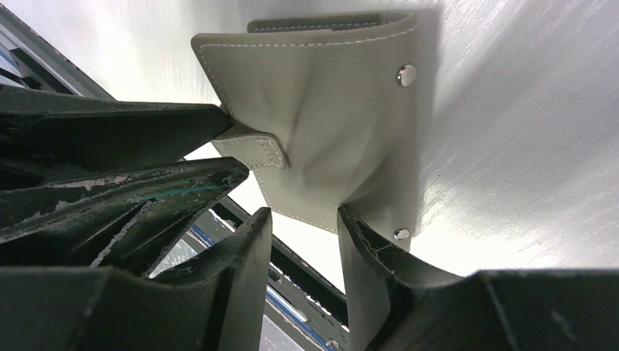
(1) Could you tell me how far to the left or right the grey cover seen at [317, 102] is from the fingers?
Solution: 0.5 cm right
